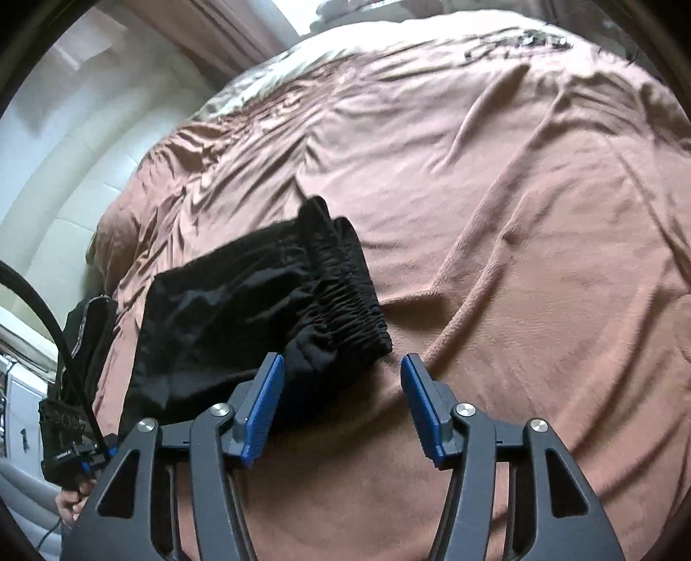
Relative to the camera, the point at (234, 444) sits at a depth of 2.5 inches.
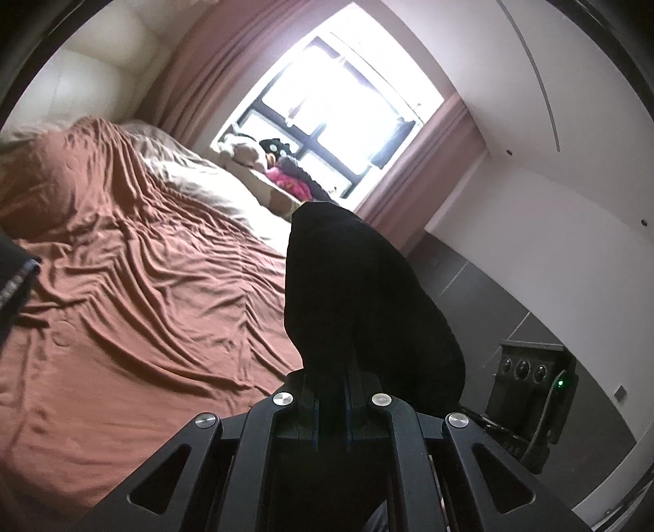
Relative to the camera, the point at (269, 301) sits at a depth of 30.3 inches.
